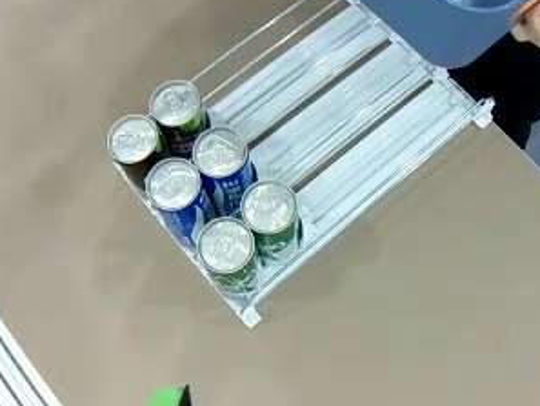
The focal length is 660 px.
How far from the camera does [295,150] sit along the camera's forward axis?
754 millimetres

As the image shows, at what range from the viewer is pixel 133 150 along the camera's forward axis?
2.082 ft

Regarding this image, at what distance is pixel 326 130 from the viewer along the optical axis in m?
0.76

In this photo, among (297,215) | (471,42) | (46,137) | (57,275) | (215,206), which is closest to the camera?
(471,42)

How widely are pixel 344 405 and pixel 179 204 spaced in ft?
0.90

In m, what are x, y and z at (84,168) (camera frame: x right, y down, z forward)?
(-0.225, -0.042, 0.771)

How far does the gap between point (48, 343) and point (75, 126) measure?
0.26m

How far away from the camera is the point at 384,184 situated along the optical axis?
0.73m

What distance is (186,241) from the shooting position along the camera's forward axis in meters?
0.69

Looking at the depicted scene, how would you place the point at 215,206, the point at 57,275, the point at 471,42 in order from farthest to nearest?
the point at 57,275 → the point at 215,206 → the point at 471,42

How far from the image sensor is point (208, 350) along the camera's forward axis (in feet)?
2.28

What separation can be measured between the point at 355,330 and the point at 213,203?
8.03 inches

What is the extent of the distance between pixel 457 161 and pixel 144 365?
0.42 m

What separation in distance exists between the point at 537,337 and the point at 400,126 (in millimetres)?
291

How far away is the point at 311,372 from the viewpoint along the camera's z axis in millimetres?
678

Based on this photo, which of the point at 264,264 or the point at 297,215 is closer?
the point at 297,215

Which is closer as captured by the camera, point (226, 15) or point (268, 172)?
point (268, 172)

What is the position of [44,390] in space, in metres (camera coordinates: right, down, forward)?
(-0.306, 0.245, 0.819)

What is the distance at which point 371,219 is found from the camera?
0.72 meters

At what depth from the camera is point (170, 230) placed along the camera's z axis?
68.4 centimetres

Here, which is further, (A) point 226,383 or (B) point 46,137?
(B) point 46,137

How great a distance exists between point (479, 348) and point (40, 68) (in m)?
0.64

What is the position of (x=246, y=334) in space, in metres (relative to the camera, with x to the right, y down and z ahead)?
(-0.027, 0.140, 0.696)
